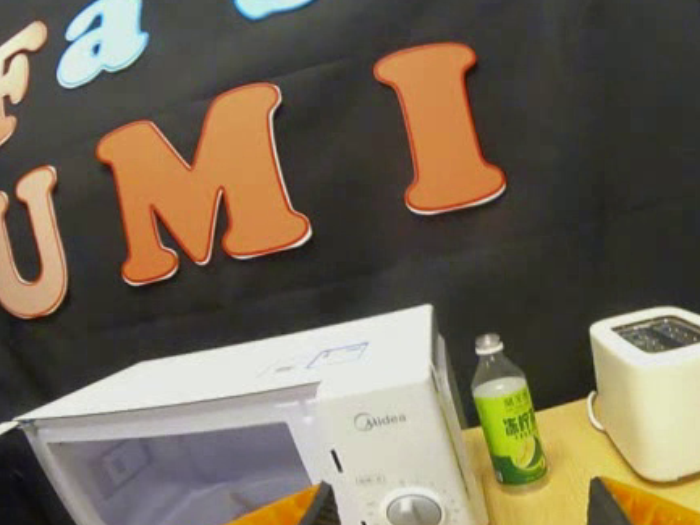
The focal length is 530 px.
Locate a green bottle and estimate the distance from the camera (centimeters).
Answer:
[510, 414], 48.9 centimeters

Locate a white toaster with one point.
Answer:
(668, 391)

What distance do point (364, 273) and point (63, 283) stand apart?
2.006 feet

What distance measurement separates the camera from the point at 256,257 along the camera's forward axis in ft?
2.73

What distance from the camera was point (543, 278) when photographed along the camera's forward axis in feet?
2.50

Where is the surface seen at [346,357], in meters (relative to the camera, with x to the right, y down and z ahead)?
(-0.004, 0.089, 0.422)

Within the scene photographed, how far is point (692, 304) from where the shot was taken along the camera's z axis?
719 mm

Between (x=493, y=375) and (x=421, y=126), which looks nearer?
(x=493, y=375)

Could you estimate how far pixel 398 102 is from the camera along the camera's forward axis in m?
0.78

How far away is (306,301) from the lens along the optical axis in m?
0.82

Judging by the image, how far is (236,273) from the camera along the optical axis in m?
0.84

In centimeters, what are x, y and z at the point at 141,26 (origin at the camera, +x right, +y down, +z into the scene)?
(-42.6, -50.3, 85.1)

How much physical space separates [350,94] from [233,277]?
382 millimetres

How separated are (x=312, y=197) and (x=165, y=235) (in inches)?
10.96

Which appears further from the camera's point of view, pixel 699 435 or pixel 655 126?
pixel 655 126

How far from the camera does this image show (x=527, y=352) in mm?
771

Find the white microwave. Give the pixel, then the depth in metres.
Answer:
[361, 443], 0.329 metres

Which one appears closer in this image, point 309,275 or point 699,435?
point 699,435

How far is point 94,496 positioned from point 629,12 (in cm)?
112.6

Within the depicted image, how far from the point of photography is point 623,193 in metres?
0.73
